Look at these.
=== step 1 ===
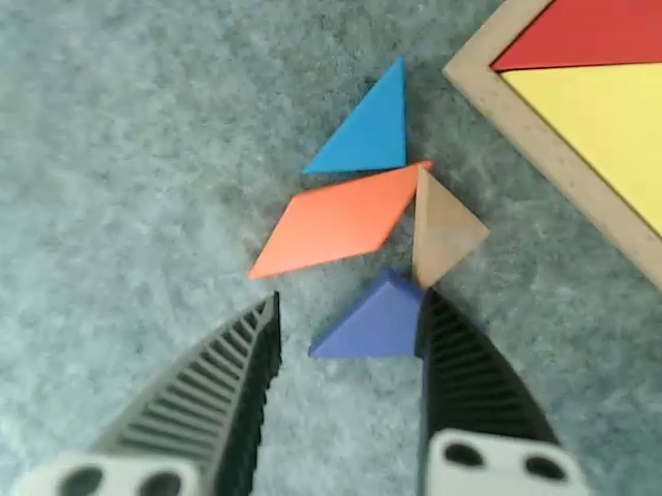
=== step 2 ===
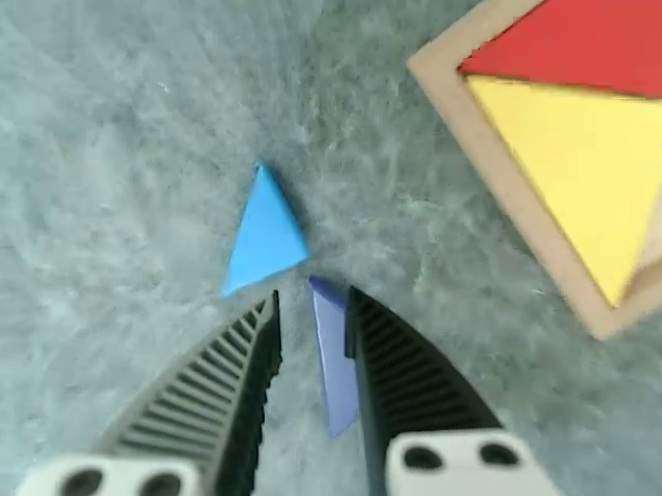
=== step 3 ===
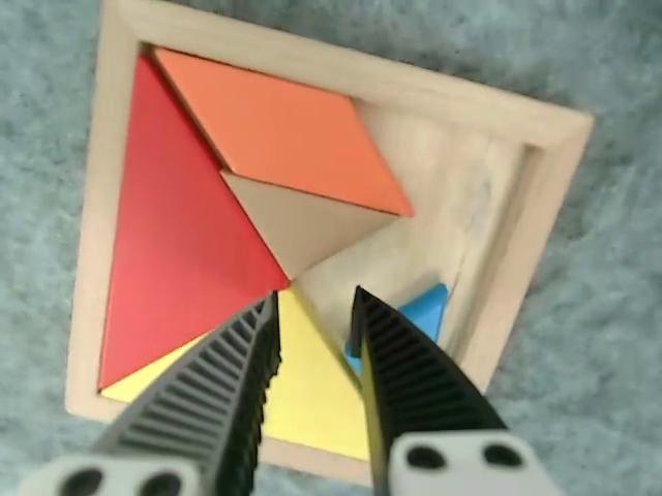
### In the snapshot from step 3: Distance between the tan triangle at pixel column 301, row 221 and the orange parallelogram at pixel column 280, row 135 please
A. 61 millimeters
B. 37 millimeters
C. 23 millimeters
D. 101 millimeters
C

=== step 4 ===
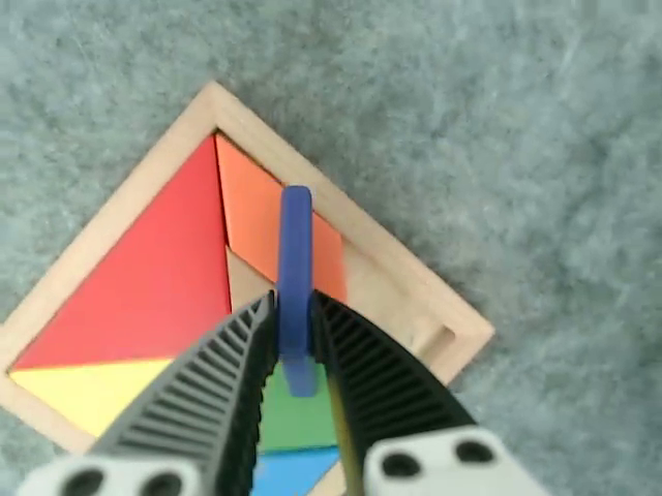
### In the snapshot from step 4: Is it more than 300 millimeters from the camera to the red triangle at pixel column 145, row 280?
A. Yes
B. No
B

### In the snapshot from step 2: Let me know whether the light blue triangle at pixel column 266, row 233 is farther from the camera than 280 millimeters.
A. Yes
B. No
B

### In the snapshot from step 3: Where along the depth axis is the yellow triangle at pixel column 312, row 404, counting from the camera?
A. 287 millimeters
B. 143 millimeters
B

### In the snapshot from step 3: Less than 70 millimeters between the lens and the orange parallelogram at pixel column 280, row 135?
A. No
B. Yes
A

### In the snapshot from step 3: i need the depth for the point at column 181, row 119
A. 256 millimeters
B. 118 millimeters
B

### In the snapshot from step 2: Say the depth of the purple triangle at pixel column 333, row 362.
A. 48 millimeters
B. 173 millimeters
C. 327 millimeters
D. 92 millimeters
B

